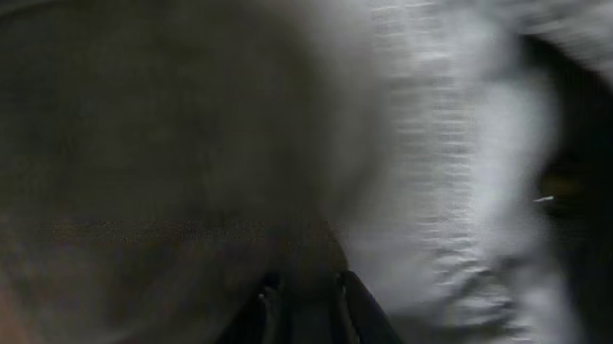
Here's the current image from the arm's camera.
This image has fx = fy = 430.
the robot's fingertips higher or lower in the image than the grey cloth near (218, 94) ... lower
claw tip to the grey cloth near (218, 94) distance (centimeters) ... 5.0
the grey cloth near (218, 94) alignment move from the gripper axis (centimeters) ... left: 2.0; up: 3.9
